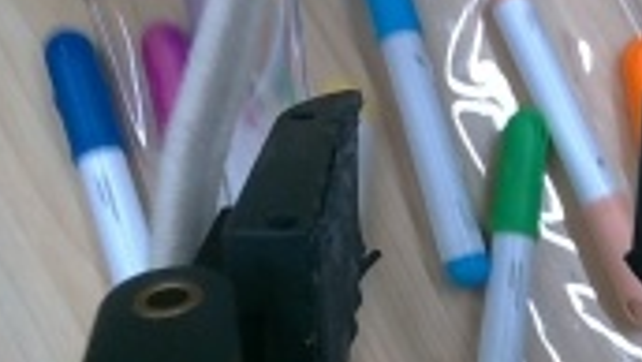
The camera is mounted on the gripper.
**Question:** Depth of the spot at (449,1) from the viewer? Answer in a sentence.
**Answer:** Measured from the camera, the spot at (449,1) is 30 cm away.

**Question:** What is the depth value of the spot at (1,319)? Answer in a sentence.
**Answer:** The depth at the spot at (1,319) is 27 cm.

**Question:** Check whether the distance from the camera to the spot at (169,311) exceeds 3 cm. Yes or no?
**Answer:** yes

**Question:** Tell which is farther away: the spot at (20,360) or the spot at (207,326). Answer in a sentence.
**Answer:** Of the spot at (20,360) and the spot at (207,326), the more remote from the camera is the spot at (20,360).

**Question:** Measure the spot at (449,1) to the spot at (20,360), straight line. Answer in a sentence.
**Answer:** The actual distance between the spot at (449,1) and the spot at (20,360) is close to 19 cm.

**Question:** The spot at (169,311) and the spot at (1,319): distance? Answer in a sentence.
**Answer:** A straight line from the spot at (169,311) to the spot at (1,319) would be 22 cm long.

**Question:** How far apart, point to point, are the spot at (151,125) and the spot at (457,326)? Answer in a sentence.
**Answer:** The actual distance between the spot at (151,125) and the spot at (457,326) is close to 12 cm.

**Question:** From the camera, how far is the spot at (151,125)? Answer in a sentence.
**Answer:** The camera's distance to the spot at (151,125) comes out to 29 cm.

